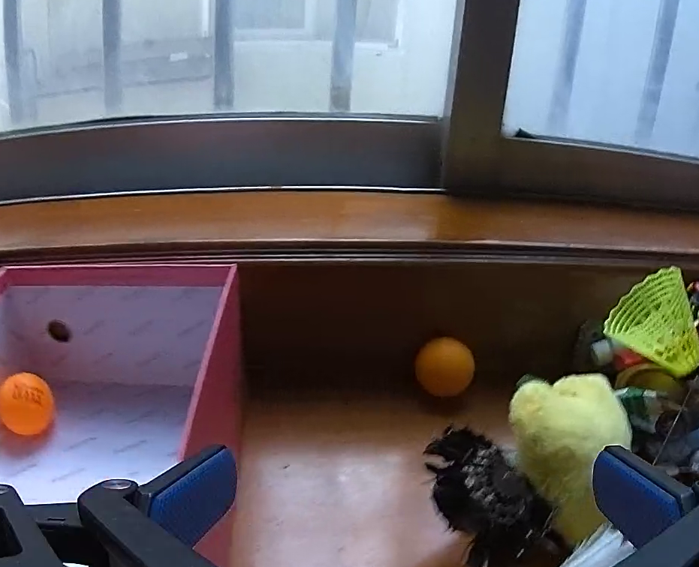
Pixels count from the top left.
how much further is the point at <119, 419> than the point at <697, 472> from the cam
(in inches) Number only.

2.1

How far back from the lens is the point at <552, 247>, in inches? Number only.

14.4

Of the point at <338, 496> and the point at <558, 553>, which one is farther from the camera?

point at <338, 496>

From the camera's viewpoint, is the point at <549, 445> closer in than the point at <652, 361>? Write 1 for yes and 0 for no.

1

